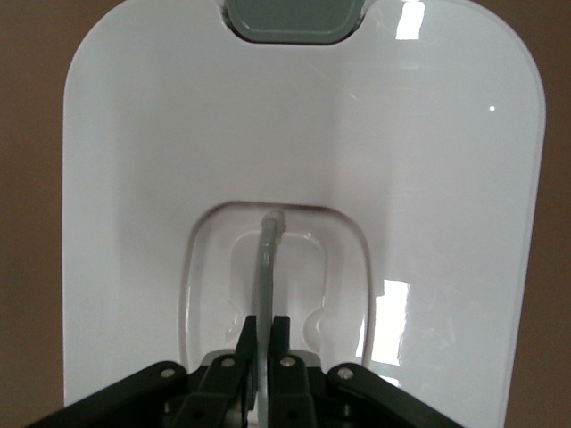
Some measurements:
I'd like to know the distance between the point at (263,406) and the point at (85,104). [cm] 16.9 centimetres
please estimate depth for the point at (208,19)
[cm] 16.9 centimetres
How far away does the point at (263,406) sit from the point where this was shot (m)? 0.143 metres
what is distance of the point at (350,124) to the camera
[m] 0.181 metres
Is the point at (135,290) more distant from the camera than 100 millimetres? Yes
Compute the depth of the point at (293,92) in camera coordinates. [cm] 18.0 centimetres
